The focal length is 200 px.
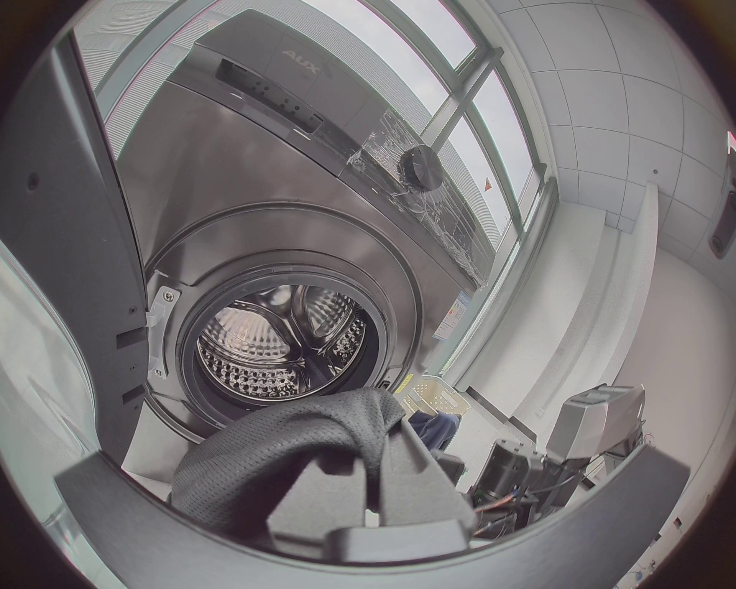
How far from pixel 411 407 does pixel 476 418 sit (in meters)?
1.44

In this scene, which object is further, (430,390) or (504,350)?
(504,350)

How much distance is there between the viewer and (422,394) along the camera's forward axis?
990mm

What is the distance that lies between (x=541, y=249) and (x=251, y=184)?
277.3 cm

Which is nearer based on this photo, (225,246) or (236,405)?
(225,246)

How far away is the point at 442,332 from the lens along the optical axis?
0.41m

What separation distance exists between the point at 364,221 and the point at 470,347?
7.091ft

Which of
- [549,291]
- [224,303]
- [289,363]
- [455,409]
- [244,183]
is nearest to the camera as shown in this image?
[244,183]

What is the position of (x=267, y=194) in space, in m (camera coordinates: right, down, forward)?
(-0.098, -0.097, 0.171)

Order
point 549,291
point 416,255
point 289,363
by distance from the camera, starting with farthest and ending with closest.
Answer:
point 549,291
point 289,363
point 416,255

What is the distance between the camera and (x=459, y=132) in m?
1.00

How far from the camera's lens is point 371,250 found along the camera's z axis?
0.847 feet

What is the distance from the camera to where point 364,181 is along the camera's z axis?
206 mm

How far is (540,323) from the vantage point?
5.629 feet

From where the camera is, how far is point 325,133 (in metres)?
0.16

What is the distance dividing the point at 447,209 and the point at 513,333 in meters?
2.25

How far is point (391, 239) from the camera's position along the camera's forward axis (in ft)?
0.84

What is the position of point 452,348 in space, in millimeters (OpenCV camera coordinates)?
(908, 589, 1991)

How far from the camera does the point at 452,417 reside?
2.052ft

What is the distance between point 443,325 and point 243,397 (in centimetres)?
42.5

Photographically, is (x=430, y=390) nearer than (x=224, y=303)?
No

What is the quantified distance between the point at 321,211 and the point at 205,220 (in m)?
0.12

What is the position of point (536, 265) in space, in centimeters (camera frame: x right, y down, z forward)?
(194.6, -31.7, 186.3)
